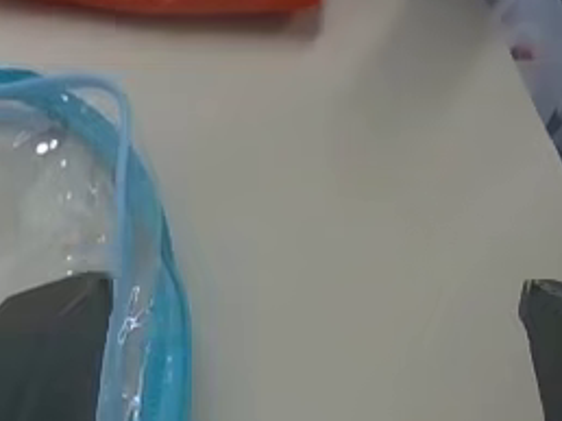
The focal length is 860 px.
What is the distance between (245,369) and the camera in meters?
0.24

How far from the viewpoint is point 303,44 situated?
0.37 metres

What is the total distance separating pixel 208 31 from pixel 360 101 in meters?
0.08

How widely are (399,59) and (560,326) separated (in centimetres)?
28.3

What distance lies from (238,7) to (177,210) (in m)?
0.13

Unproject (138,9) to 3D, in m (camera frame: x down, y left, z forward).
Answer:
(-0.089, 0.063, 0.383)

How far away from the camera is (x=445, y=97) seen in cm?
34.8

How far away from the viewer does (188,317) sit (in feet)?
0.83

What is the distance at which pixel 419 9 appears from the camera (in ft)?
1.28

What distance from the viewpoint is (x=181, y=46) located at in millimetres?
363

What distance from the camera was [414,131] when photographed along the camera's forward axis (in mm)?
331

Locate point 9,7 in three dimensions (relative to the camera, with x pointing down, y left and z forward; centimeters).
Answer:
(-9.0, 12.0, 38.0)

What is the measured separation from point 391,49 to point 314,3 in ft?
0.14

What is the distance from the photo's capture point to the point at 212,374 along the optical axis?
24.2 centimetres

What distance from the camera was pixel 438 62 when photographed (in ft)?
1.20

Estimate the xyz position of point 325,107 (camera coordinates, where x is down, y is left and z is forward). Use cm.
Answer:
(-4.0, -1.7, 33.8)
